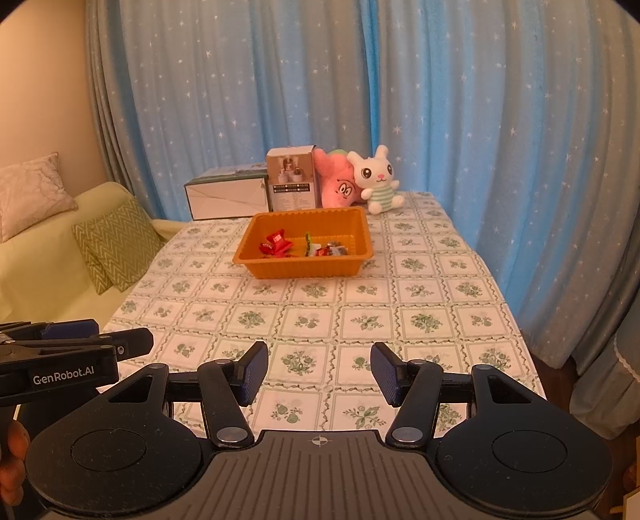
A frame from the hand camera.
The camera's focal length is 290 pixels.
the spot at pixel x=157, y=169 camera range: 53.4 inches
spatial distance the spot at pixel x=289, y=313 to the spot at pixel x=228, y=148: 36.5 inches
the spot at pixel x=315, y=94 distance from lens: 36.2 inches
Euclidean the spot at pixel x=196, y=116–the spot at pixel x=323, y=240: 36.3 inches
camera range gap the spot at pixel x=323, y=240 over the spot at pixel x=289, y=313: 7.6 inches
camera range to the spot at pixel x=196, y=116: 43.7 inches
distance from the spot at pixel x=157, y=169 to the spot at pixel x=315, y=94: 37.8 inches
